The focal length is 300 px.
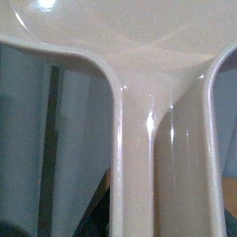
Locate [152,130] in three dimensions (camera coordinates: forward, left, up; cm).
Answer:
(9.4, -1.1, -0.4)

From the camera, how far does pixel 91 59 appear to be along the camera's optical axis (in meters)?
0.089

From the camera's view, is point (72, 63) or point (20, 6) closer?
point (72, 63)

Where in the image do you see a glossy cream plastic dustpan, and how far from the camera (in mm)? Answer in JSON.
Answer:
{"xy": [152, 24], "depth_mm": 168}

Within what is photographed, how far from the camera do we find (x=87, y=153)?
2.413ft

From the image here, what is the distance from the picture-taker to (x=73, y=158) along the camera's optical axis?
723 millimetres

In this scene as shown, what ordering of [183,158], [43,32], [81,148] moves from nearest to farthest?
[183,158] → [43,32] → [81,148]

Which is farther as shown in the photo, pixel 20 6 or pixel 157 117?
pixel 20 6

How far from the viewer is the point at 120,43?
0.168 m

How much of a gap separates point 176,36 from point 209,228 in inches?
4.72

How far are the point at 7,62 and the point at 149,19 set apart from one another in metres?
0.551

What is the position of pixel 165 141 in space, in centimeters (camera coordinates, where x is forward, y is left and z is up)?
(9.2, -1.5, -0.7)

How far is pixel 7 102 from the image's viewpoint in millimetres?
674

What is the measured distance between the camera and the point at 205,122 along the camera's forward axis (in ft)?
0.250

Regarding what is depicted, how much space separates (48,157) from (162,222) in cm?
67.6

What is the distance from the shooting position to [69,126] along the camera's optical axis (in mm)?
695

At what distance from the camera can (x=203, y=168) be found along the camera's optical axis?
74 mm

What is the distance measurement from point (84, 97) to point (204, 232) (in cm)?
63.4
